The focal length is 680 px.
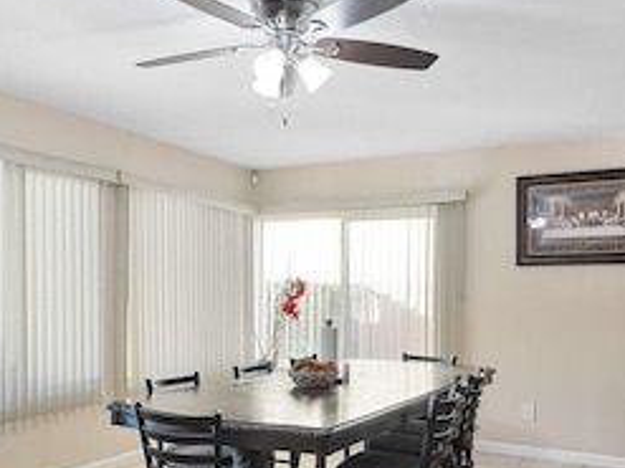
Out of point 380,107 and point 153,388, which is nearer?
point 153,388

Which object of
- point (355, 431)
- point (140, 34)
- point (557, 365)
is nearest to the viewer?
point (355, 431)

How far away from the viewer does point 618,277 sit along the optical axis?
199 inches

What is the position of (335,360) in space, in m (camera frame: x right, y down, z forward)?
(0.10, 0.67, 3.54)

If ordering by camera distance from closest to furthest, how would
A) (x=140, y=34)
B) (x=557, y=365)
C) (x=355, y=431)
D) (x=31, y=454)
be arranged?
1. (x=355, y=431)
2. (x=140, y=34)
3. (x=31, y=454)
4. (x=557, y=365)

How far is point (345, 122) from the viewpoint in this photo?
4.74m

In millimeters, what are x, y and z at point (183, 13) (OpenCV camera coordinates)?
(-545, -883, 2853)

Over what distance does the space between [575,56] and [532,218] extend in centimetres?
192

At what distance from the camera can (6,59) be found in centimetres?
332

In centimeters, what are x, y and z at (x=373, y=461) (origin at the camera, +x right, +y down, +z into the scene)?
(26, 105, 307)

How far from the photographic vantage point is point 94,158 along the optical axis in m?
4.44

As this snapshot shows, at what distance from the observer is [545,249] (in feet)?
17.2

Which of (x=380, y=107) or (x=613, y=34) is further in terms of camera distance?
(x=380, y=107)

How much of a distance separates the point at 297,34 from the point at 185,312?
307 centimetres

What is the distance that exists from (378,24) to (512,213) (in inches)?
106

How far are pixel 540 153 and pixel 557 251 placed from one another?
0.74 m

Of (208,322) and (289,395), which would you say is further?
(208,322)

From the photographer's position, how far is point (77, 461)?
13.6ft

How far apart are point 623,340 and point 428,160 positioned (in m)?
1.95

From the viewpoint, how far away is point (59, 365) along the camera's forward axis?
4.04 meters

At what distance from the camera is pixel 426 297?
5.56 meters

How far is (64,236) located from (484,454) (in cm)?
348

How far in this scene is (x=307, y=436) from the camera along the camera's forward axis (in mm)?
2303
